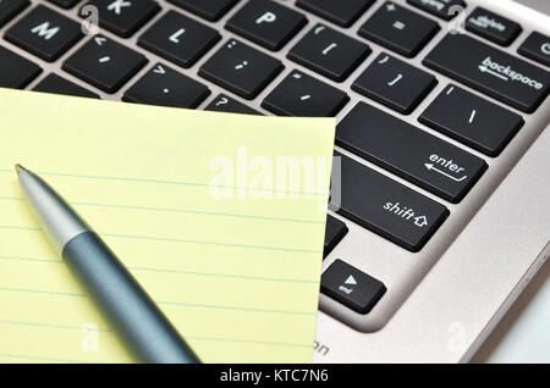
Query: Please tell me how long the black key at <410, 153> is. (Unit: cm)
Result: 3.9
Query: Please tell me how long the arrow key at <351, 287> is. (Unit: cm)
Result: 1.5
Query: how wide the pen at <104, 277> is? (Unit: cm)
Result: 1.0
